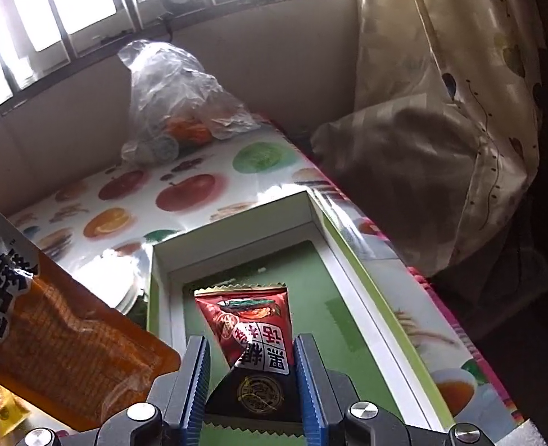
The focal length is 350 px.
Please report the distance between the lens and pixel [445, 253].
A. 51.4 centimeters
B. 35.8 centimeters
A
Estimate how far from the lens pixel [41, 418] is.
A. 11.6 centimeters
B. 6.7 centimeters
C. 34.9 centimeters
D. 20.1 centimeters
D
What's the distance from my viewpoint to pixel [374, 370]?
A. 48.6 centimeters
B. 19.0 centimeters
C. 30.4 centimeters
B
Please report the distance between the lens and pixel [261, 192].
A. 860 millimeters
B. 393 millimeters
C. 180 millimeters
B
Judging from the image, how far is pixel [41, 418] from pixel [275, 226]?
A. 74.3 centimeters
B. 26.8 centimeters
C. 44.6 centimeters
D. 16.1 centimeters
B
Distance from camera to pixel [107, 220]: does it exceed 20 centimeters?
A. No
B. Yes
B
